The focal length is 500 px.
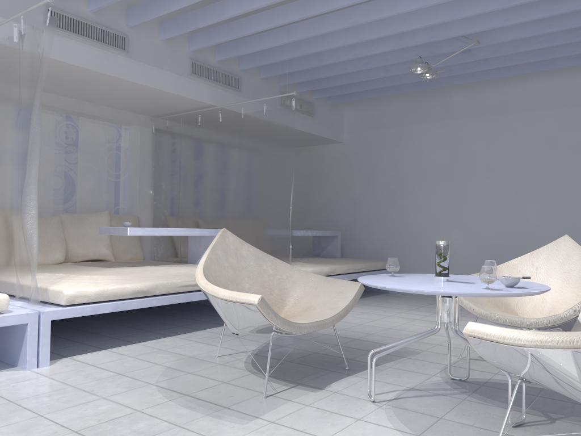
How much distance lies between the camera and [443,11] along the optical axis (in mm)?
4049

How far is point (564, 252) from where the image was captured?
3.14 metres

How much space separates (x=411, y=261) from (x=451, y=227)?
689mm

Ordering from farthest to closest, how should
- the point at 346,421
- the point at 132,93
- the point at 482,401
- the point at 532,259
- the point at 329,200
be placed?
the point at 329,200, the point at 132,93, the point at 532,259, the point at 482,401, the point at 346,421

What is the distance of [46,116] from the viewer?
493 centimetres

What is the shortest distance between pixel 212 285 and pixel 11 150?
1.57 metres

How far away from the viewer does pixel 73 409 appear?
2.07m

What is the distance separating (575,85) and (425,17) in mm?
2342

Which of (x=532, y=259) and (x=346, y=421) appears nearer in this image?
(x=346, y=421)

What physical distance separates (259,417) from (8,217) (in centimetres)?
197

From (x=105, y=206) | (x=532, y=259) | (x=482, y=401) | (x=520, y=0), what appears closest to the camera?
(x=482, y=401)

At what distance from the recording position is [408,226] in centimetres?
652

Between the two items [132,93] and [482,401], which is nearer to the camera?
[482,401]

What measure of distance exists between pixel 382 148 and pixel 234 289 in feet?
14.8

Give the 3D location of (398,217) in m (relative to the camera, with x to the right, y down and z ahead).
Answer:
(1.41, 0.00, 6.60)

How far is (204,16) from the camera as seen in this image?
4.20 m

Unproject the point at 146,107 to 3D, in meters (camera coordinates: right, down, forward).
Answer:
(-1.51, -1.15, 5.25)

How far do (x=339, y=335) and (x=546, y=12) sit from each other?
2.96 meters

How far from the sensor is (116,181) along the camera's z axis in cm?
557

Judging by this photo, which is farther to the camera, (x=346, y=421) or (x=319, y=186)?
(x=319, y=186)

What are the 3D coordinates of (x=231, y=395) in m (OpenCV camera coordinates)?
(-0.27, 0.81, 2.28)

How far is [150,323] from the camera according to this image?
394 cm

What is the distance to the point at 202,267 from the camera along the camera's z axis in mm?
2584
